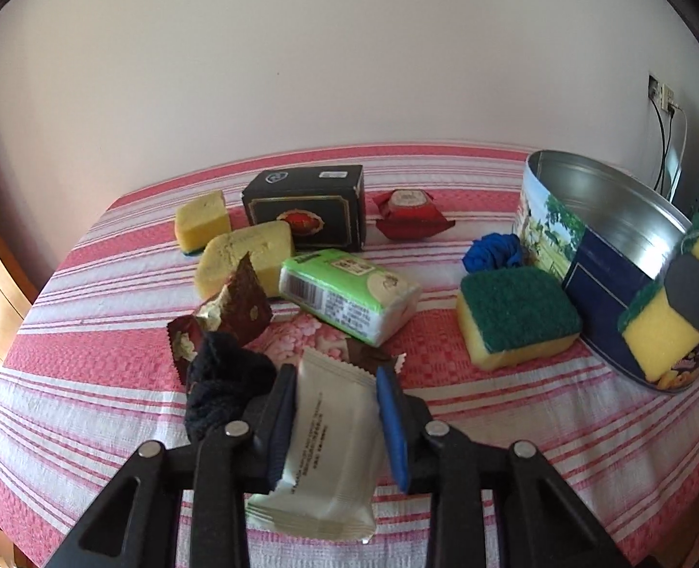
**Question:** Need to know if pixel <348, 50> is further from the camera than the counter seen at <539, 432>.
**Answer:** Yes.

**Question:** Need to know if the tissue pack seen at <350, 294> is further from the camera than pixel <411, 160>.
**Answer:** No.

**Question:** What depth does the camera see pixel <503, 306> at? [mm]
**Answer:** 140 millimeters.

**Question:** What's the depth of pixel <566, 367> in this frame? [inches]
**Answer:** 5.4 inches.

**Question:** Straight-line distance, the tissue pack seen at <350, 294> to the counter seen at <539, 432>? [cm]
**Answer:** 12.2 centimeters.

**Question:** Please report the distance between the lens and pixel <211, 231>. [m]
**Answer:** 0.239 meters.

